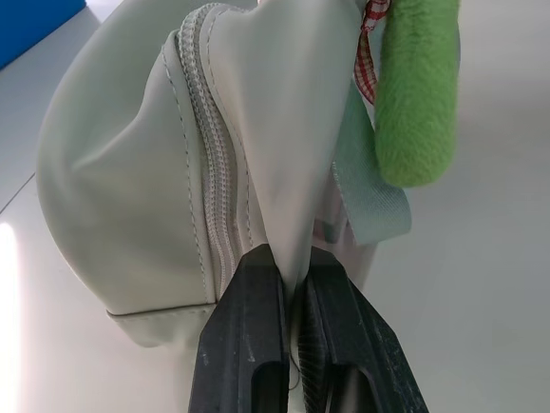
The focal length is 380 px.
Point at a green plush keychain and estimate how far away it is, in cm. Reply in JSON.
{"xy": [418, 70], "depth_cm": 8.1}
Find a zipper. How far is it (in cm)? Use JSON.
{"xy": [218, 164], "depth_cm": 9.7}
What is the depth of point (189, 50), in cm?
9.1
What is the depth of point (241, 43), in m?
0.080
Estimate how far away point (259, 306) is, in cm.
6.7
